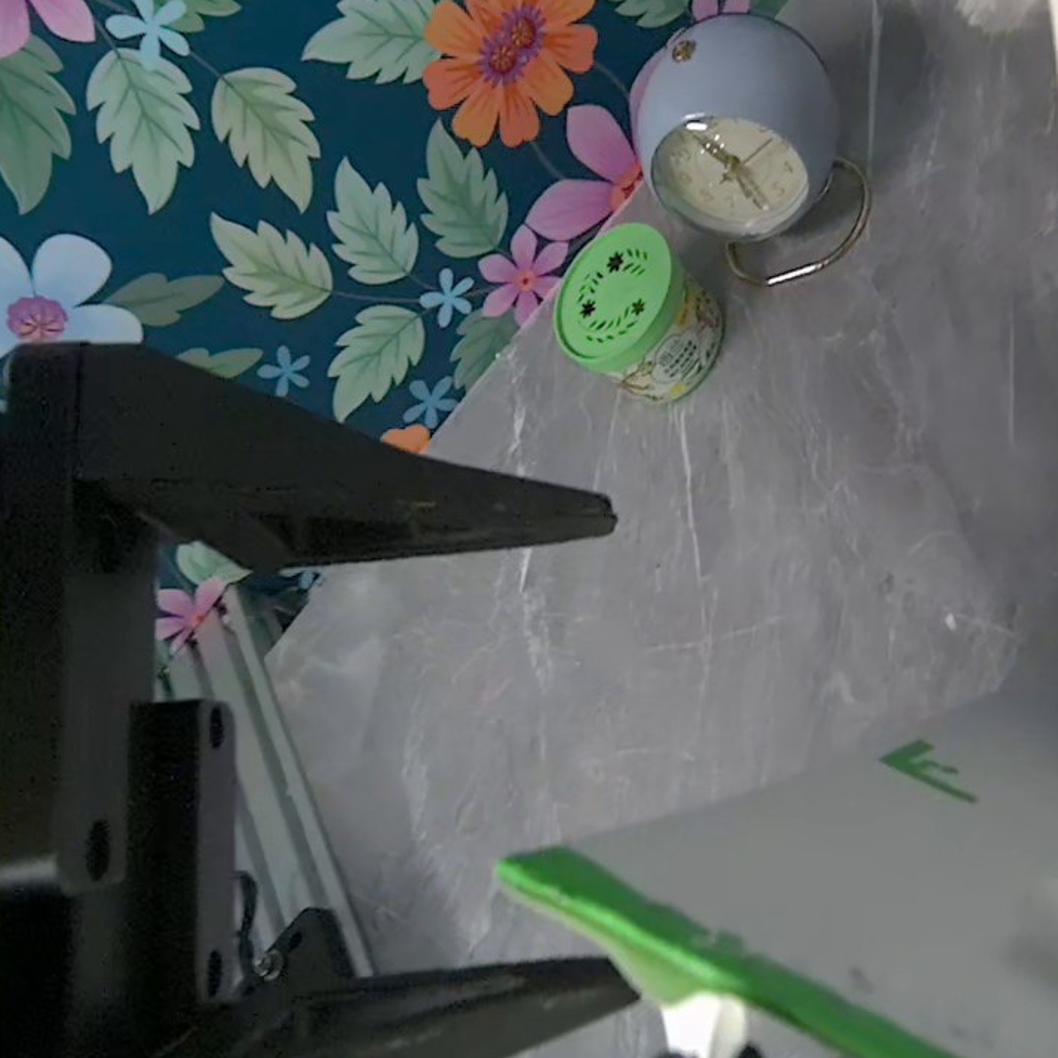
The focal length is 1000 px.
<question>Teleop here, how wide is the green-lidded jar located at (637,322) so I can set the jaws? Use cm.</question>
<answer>About 8.0 cm across.</answer>
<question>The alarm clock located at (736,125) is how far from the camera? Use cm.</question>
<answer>It's roughly 41.2 cm from the lens.</answer>
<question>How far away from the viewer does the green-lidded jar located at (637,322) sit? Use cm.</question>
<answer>Maybe 45.4 cm.</answer>
